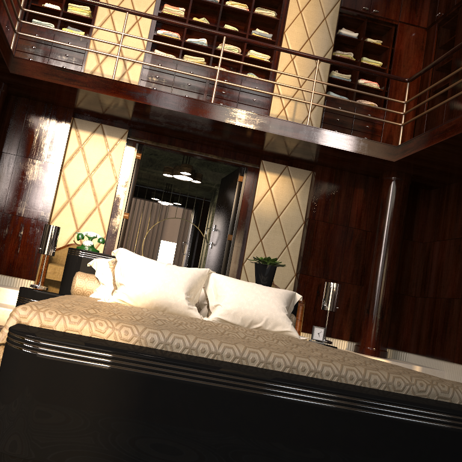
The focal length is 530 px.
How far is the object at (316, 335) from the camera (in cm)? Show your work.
Endpoints: (319, 326), (316, 342)
True size ≈ 9.7 cm
Size in the image = √((319 − 316)² + (342 − 326)²) = 16 px
Distance from the camera = focal length × true size ÷ size in the image = 530 × 9.7 ÷ 16 = 321.3 cm
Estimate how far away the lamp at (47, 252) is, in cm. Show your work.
Endpoints: (52, 225), (38, 290)
True size ≈ 40.1 cm
Size in the image = √((52 − 38)² + (290 − 225)²) = 66 px
Distance from the camera = focal length × true size ÷ size in the image = 530 × 40.1 ÷ 66 = 322.0 cm
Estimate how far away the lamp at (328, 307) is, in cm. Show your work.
Endpoints: (334, 282), (322, 343)
True size ≈ 40.0 cm
Size in the image = √((334 − 322)² + (343 − 282)²) = 62 px
Distance from the camera = focal length × true size ÷ size in the image = 530 × 40.0 ÷ 62 = 341.9 cm
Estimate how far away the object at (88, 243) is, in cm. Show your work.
Endpoints: (76, 238), (104, 243)
True size ≈ 19.1 cm
Size in the image = √((104 − 76)² + (243 − 238)²) = 28 px
Distance from the camera = focal length × true size ÷ size in the image = 530 × 19.1 ÷ 28 = 361.5 cm
